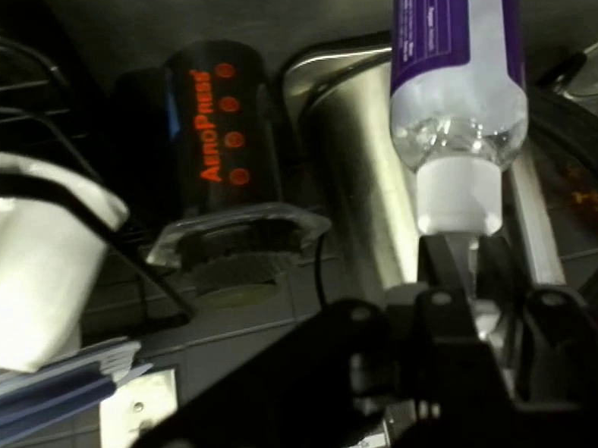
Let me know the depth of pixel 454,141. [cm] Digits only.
16.8
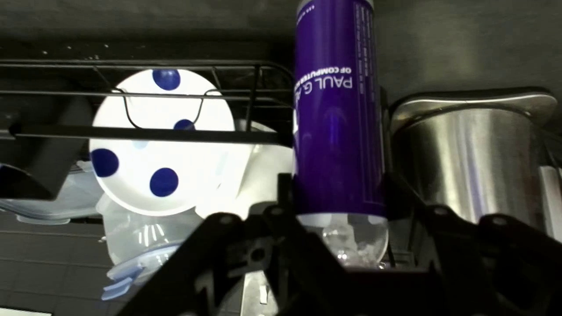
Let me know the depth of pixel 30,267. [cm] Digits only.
57.1
